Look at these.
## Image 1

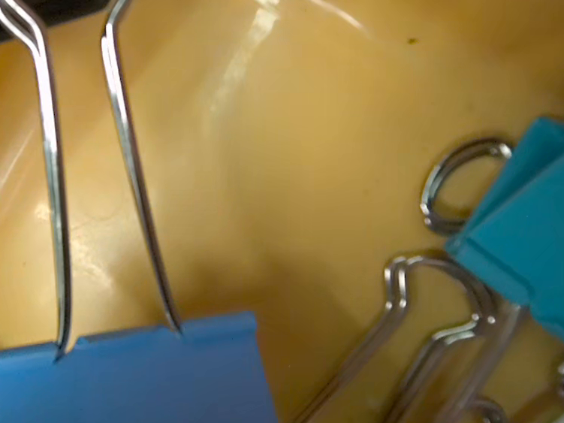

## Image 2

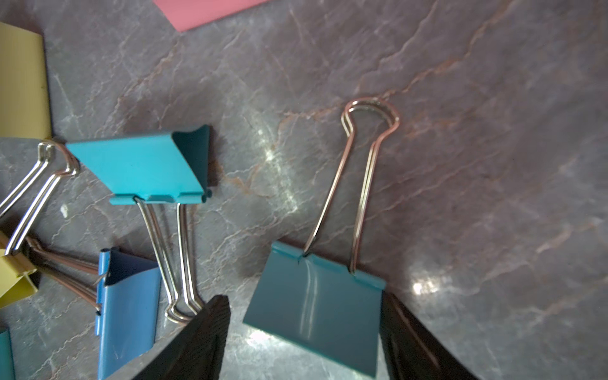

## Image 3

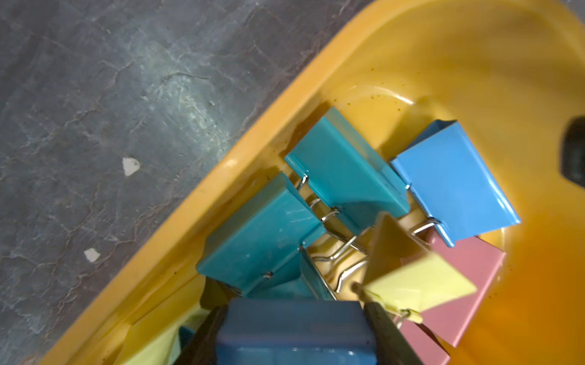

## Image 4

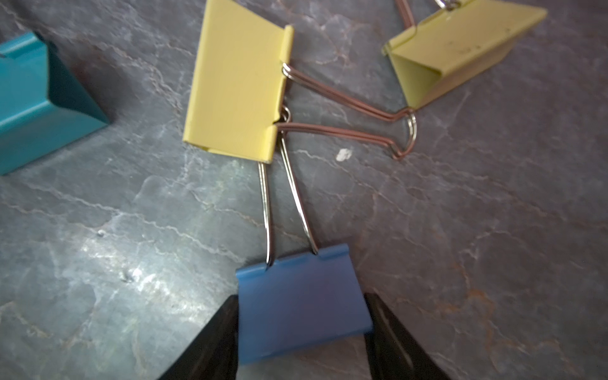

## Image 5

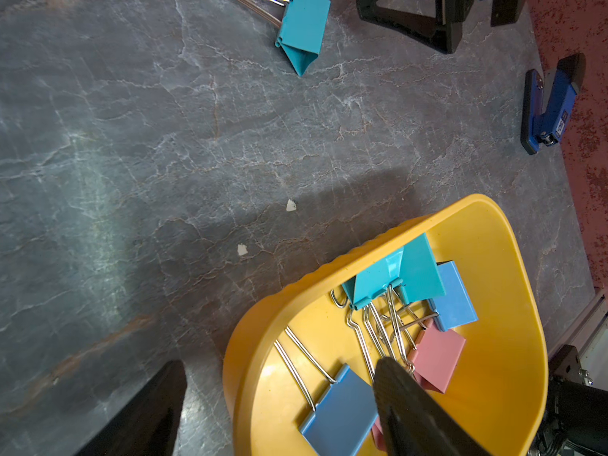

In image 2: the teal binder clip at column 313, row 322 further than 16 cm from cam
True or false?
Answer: false
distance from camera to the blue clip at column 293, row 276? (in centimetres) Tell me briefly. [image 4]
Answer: Close to 9.3 cm.
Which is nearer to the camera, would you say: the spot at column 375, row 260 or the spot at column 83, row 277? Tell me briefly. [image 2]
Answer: Should be the spot at column 375, row 260.
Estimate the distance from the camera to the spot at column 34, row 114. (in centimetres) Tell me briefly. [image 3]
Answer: Estimated at 12.0 cm.
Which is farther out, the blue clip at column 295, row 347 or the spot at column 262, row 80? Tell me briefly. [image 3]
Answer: I think the spot at column 262, row 80.
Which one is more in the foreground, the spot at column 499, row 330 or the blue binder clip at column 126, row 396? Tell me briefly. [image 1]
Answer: The blue binder clip at column 126, row 396 is closest.
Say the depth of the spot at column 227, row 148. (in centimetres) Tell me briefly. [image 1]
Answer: The spot at column 227, row 148 sits about 12.7 cm away.
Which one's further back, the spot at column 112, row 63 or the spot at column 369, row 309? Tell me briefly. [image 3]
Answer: It's the spot at column 112, row 63.
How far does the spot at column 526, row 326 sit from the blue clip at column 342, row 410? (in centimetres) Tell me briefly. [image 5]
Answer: That's roughly 16.7 cm.
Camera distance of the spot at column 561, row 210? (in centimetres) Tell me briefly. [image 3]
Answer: Roughly 11.2 cm.
